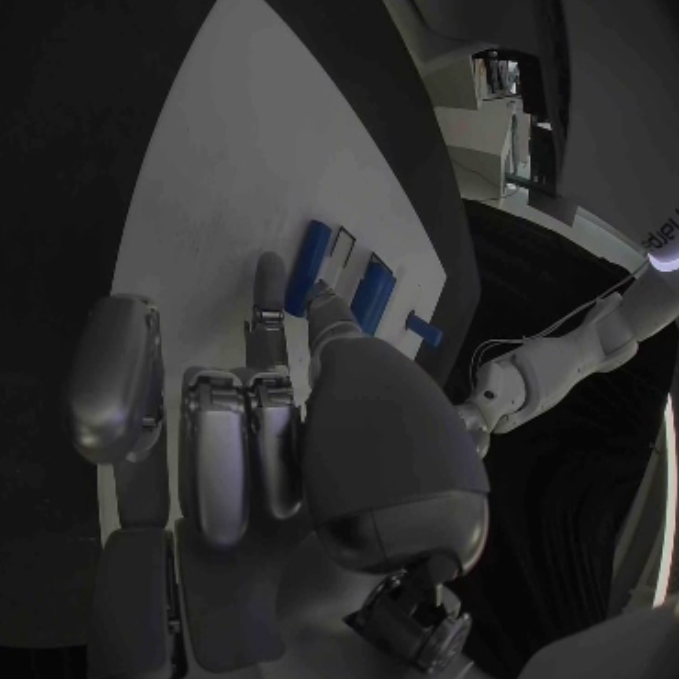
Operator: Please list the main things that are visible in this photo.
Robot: Robotic hand, blue pieces, table, robotic arm
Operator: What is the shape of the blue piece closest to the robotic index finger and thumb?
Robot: It is an elongated, bar-like shape.
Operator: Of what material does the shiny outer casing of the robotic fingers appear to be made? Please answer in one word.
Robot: Metal
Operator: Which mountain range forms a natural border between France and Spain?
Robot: The Pyrenees
Operator: Which of the slim blue bar near (312, 265) or the spot at pixel (478, 246) is the shorter distance from the camera?
Robot: Comparing how far the slim blue bar near (312, 265) and the spot at pixel (478, 246) are from the camera, the nearer is the slim blue bar near (312, 265).
Operator: Say the depth of the block near (375, 290). Report lengths in meters.
Robot: The distance between the lens and the block near (375, 290) is 0.181 m.
